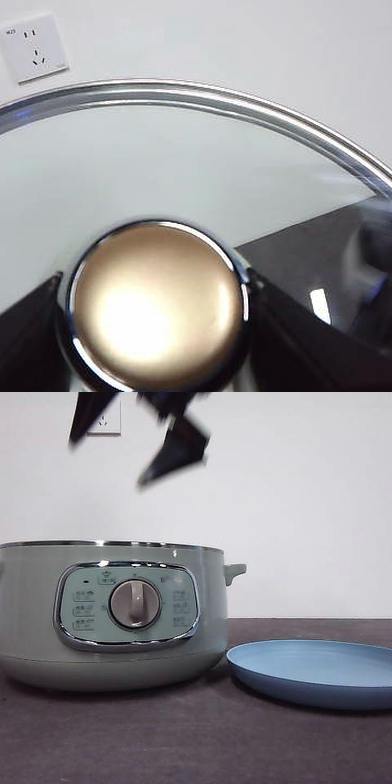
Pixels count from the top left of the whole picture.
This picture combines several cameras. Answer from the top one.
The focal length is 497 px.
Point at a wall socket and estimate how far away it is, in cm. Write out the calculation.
Location: (33, 48)
Opposite edges: (4, 57), (60, 39)
Span in pixels = sqrt((60 - 4)**2 + (57 - 39)**2) = 59 px
Physical span ~ 8.1 cm
Distance = focal length * physical span / span in pixels = 497 * 8.1 / 59 = 68.2 cm
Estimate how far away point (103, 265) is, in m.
0.11
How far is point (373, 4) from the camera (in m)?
0.94
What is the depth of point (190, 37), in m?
0.85
